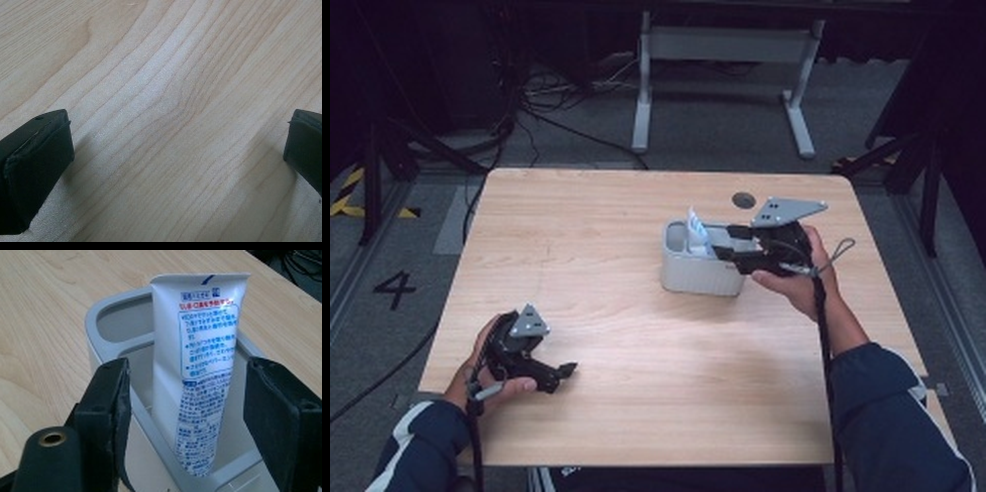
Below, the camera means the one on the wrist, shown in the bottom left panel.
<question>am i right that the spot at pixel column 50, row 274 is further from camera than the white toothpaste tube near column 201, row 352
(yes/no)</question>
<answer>Yes</answer>
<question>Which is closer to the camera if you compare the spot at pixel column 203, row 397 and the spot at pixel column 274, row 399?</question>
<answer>The spot at pixel column 274, row 399</answer>
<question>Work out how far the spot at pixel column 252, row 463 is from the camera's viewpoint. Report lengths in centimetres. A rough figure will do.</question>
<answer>13cm</answer>
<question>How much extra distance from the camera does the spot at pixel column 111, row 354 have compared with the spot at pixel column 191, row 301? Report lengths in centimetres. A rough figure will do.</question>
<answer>2cm</answer>
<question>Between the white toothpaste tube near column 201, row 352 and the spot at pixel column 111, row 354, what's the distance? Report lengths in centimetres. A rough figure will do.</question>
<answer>4cm</answer>
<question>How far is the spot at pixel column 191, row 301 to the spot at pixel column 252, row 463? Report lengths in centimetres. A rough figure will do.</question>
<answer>7cm</answer>
